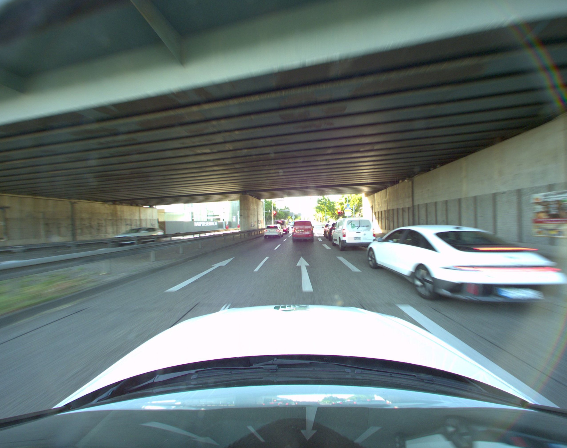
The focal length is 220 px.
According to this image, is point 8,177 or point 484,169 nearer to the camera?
point 484,169

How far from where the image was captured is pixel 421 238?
4852 mm

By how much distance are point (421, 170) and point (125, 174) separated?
2072 centimetres

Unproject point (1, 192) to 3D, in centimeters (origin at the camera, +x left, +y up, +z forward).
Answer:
(2523, 280, 1992)

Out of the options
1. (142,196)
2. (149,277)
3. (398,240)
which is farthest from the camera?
(142,196)

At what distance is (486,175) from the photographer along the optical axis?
9.49m

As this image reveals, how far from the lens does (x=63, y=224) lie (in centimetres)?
2402

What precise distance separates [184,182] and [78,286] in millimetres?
14029

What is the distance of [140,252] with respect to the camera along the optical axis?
7.32 metres

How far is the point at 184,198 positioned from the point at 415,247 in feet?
97.6

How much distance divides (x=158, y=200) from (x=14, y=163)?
18.3 metres

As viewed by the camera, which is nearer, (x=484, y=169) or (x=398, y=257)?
(x=398, y=257)

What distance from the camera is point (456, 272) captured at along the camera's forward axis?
3633 mm

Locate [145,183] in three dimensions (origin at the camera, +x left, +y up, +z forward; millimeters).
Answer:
(11130, 3220, 17683)

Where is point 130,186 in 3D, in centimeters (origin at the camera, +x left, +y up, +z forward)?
(1332, 319, 1917)

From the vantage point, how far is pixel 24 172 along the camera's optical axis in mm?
13289

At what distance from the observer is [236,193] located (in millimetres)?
26421

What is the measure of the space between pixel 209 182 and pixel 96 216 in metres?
19.8

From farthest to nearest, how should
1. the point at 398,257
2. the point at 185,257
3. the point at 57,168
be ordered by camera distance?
1. the point at 57,168
2. the point at 185,257
3. the point at 398,257

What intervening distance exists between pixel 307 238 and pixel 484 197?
10.9 meters

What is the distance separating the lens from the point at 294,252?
11771 millimetres

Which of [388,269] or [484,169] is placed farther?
[484,169]

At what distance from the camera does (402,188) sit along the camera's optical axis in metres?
18.1
